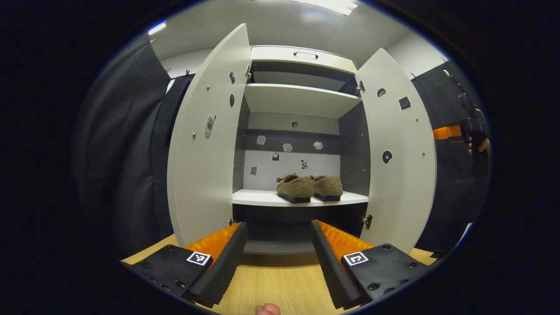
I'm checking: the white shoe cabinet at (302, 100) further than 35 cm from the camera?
yep
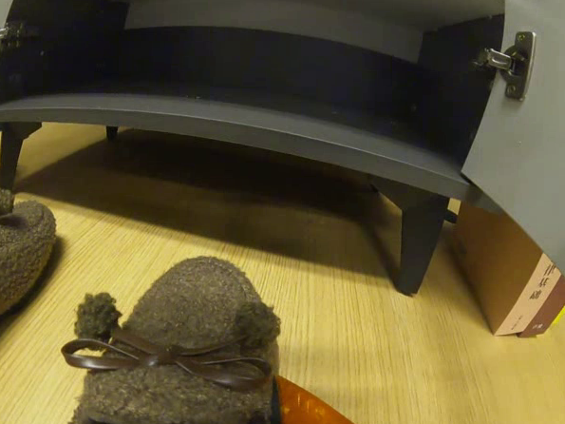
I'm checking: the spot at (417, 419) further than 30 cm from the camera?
nope
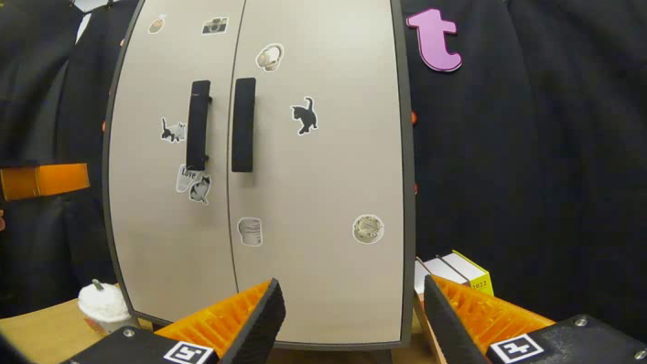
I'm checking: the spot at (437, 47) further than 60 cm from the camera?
yep
